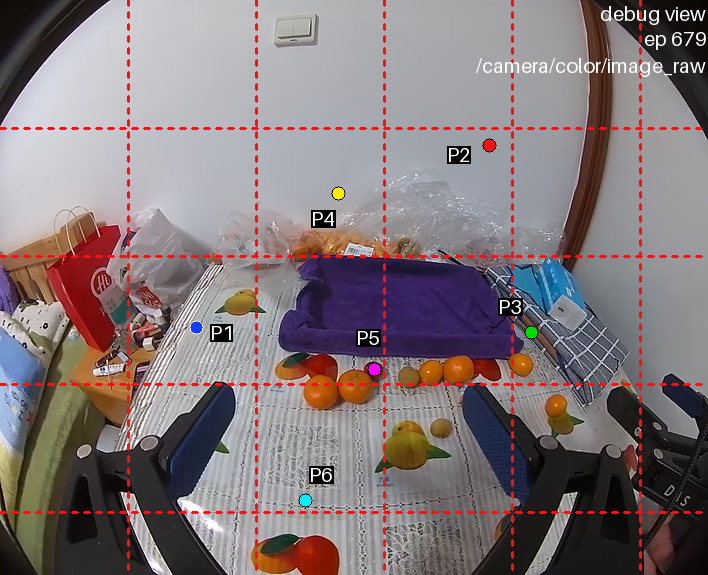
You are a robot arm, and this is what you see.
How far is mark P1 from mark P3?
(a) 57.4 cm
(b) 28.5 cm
a

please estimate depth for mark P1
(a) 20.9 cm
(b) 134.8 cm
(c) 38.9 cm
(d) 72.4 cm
c

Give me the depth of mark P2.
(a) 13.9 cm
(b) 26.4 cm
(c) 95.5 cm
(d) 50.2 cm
d

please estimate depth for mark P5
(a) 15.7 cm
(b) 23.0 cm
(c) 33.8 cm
c

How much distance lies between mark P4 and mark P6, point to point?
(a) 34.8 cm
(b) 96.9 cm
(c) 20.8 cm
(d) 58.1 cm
d

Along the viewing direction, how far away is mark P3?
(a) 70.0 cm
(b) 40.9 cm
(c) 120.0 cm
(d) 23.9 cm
b

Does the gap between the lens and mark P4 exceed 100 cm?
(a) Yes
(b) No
b

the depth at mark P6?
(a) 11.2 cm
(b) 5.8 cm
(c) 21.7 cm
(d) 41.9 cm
c

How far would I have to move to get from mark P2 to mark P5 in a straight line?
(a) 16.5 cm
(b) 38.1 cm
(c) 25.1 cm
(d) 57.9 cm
d

